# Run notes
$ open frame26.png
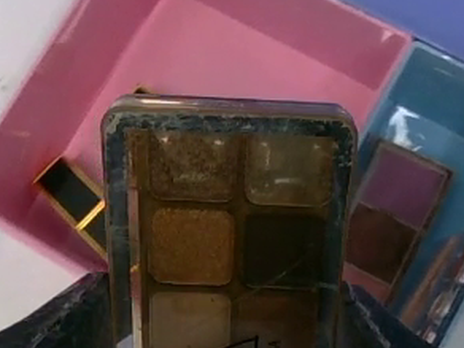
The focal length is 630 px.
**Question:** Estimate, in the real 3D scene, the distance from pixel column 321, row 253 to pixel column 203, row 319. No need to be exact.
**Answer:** It comes to 3 cm.

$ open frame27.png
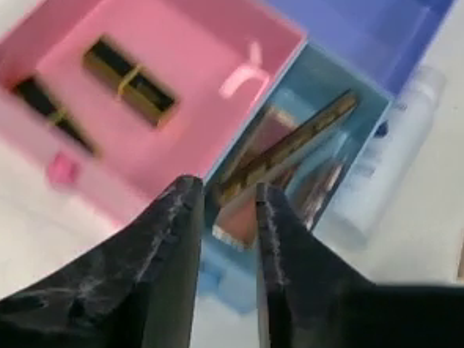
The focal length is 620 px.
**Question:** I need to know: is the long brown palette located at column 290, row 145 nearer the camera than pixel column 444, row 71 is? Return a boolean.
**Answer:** True

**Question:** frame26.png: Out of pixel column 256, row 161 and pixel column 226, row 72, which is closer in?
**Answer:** That would be pixel column 256, row 161.

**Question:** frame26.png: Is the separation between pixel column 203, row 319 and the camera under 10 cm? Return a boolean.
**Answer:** False

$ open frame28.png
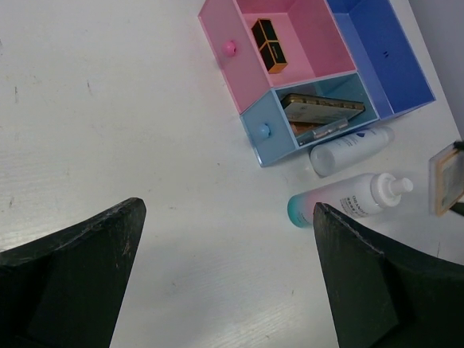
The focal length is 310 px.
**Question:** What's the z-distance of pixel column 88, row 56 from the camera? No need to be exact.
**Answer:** Roughly 34 cm from the viewpoint.

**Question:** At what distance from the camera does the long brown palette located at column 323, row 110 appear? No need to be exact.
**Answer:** Roughly 40 cm from the viewpoint.

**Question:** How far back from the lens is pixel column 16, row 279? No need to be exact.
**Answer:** 7 cm from the camera.

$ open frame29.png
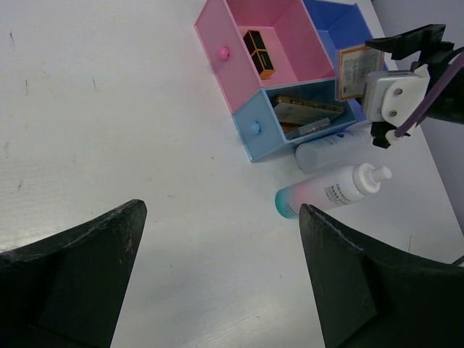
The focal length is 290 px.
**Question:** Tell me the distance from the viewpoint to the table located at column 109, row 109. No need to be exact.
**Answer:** Around 32 cm.

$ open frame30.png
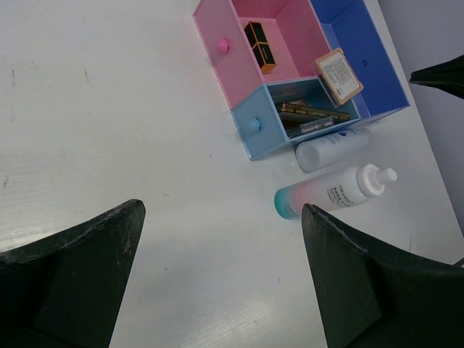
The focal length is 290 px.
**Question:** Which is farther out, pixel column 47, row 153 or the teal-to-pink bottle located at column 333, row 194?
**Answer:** The teal-to-pink bottle located at column 333, row 194 sits farther back.

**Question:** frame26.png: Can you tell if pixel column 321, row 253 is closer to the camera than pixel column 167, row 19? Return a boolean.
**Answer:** True

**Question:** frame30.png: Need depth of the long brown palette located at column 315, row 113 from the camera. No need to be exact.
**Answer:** About 39 cm.

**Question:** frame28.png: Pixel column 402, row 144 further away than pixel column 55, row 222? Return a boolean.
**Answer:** True

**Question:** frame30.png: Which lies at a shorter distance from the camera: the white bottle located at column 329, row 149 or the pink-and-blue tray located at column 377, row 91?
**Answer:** The closer one is the white bottle.

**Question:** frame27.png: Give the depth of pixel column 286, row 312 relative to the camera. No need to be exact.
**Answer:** 7 cm.

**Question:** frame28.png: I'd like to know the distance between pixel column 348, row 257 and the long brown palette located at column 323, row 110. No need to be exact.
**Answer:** It comes to 33 cm.

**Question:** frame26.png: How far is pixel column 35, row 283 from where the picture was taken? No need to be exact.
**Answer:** Maybe 34 cm.

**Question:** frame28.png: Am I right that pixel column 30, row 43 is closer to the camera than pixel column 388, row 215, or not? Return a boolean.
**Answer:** True

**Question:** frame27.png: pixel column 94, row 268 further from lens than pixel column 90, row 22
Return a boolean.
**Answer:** False

